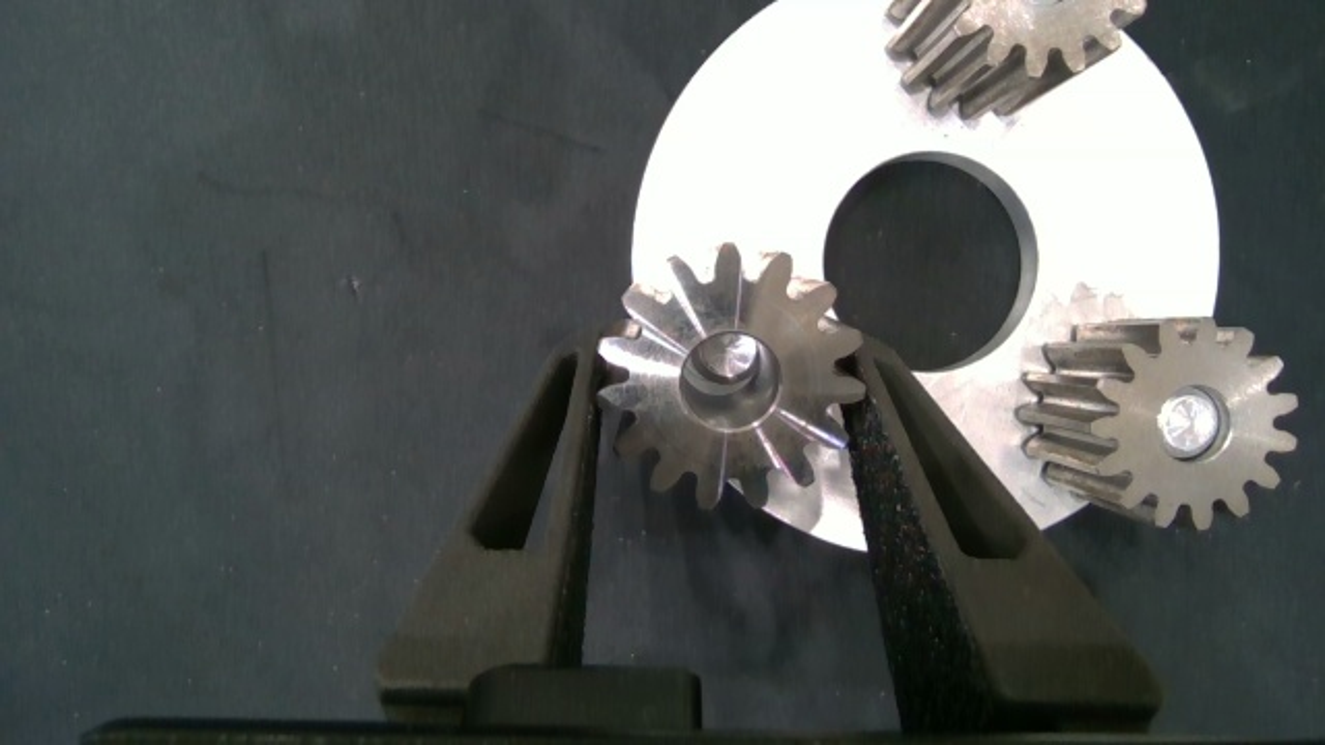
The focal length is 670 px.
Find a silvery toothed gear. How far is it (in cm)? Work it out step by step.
Position in the image: (1156, 410)
Edges: (1151, 520), (1161, 321)
Size in the image = √((1161 - 1151)² + (520 - 321)²) = 199 px
Real size ≈ 4.1 cm
Depth = focal length · real size / size in the image = 670 · 4.1 / 199 = 13.8 cm
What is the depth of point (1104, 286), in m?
0.159
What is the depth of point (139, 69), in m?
0.156
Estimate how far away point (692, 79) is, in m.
0.154
